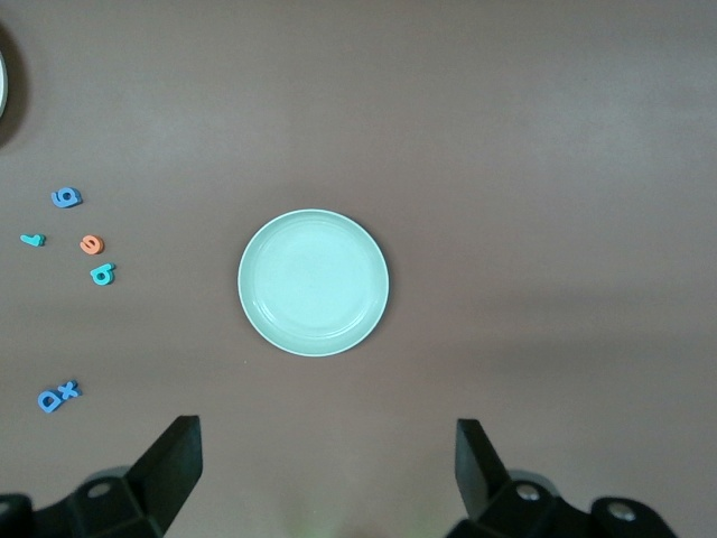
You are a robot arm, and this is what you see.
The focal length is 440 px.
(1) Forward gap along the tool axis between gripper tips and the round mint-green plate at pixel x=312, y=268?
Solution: 42.8 cm
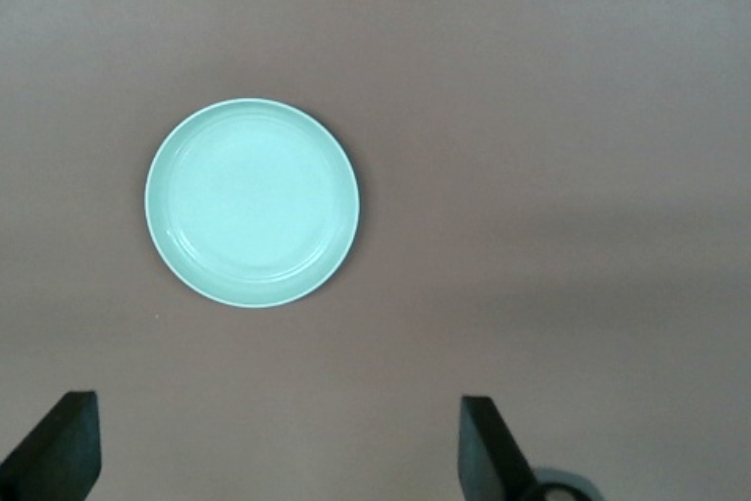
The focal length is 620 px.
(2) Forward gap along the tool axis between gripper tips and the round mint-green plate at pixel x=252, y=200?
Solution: 42.7 cm
